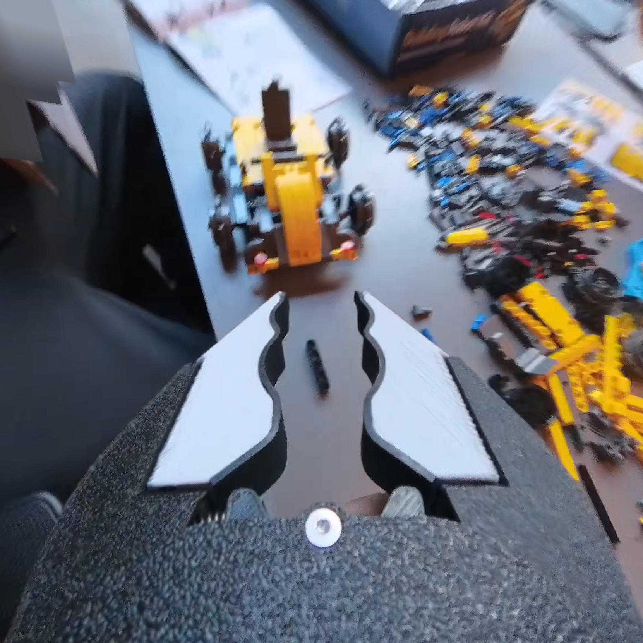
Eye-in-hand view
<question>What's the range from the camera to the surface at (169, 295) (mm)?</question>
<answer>441 mm</answer>
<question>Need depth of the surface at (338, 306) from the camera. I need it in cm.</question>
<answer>24.9 cm</answer>
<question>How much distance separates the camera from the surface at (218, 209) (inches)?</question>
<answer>9.0 in</answer>
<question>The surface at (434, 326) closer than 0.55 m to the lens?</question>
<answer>yes</answer>
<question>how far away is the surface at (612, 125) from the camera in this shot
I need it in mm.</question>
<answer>379 mm</answer>
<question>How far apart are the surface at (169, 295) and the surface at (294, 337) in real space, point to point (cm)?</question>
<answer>28.6 cm</answer>
